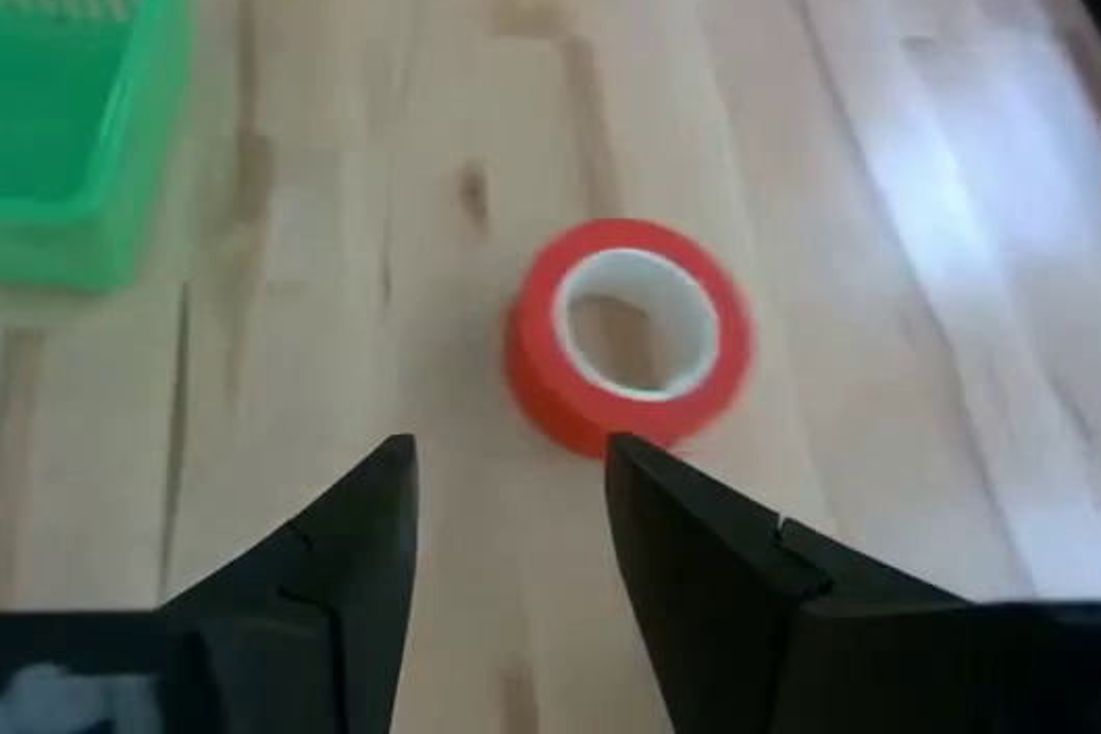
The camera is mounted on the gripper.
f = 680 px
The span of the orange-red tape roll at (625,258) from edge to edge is 6.0 centimetres.
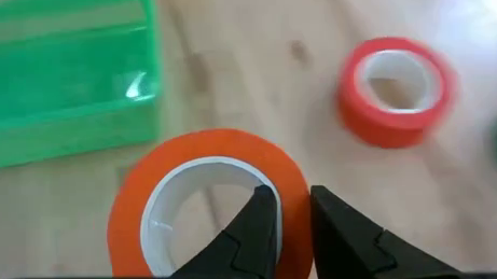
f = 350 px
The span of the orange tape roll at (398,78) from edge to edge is 5.8 centimetres.
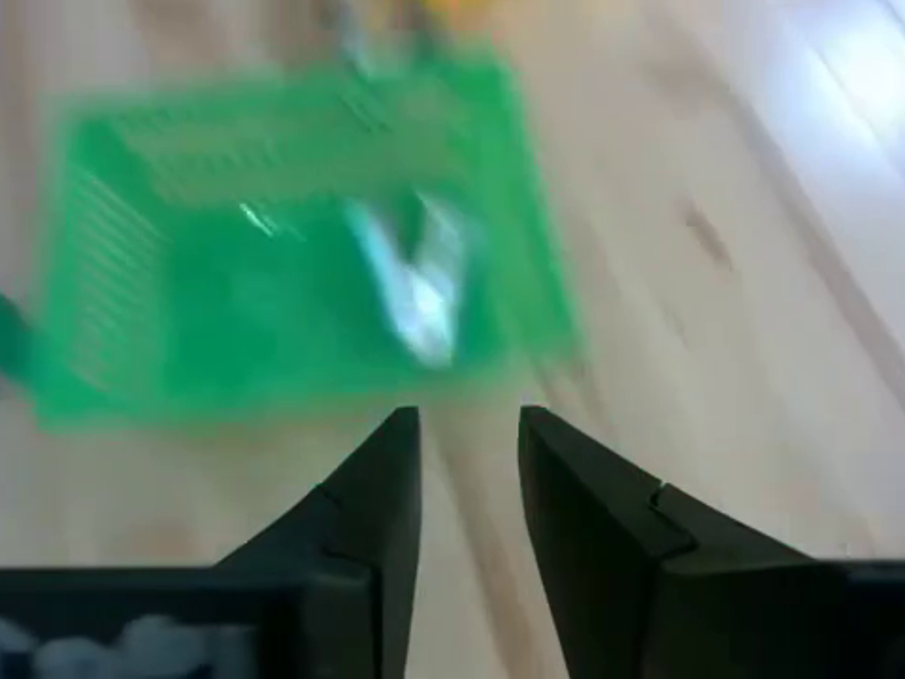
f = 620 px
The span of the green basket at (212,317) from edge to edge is 15.2 centimetres.
